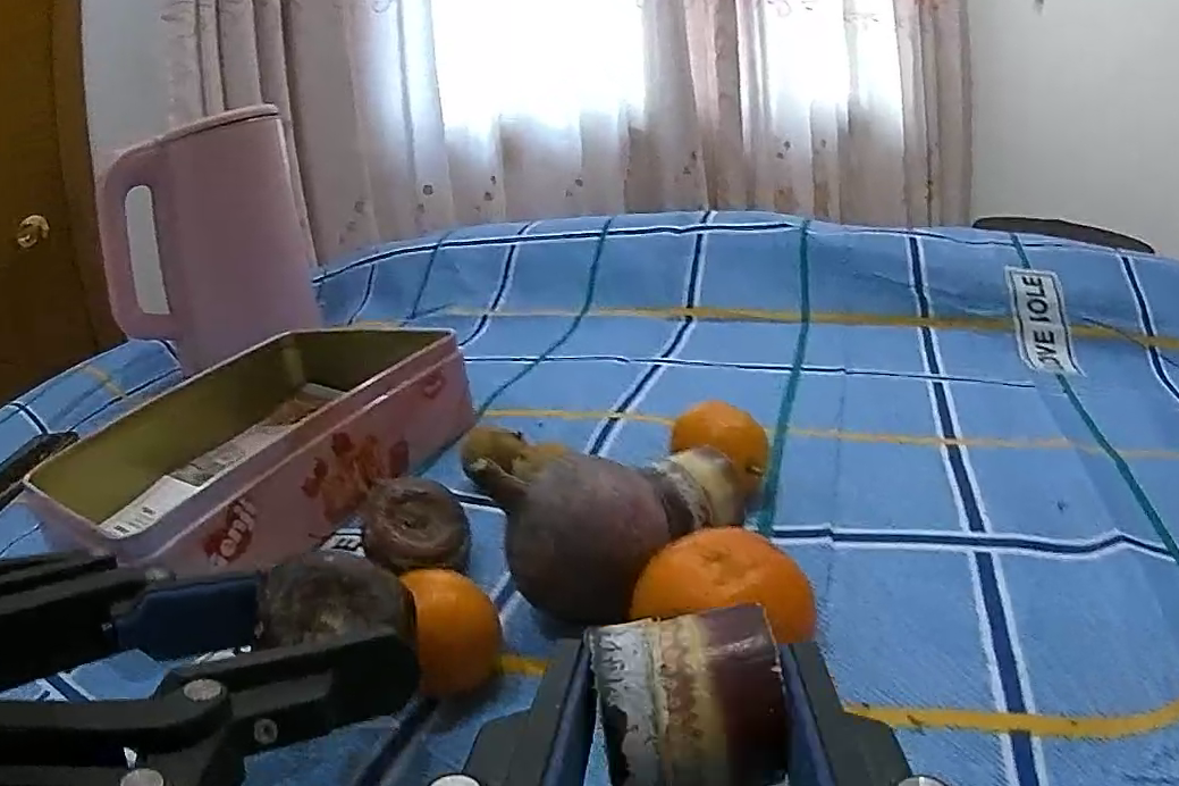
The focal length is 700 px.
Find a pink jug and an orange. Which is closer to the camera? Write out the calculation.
Pink jug: pixel (233, 239), depth ≈ 45.1 cm
Orange: pixel (713, 567), depth ≈ 17.0 cm
Compare the depths: 17.0 < 45.1
Closer: orange
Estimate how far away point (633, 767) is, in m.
0.103
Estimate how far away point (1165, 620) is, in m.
0.170
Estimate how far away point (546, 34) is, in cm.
118.5
